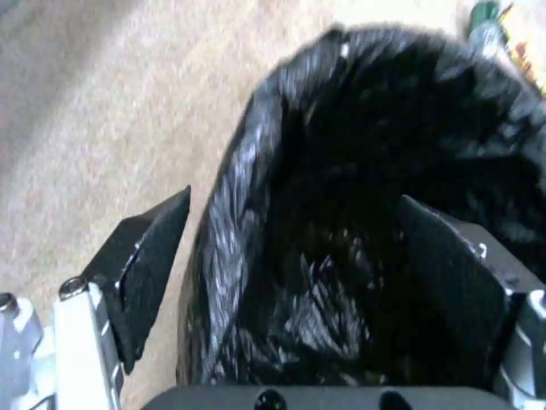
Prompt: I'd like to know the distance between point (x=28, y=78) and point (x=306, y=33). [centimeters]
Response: 42.7

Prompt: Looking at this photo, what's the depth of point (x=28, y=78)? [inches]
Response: 13.8

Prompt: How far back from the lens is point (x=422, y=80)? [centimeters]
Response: 18.2

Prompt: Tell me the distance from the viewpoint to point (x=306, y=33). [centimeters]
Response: 51.6

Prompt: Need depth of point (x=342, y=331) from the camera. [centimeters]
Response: 35.7

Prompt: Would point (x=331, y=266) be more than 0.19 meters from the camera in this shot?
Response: yes

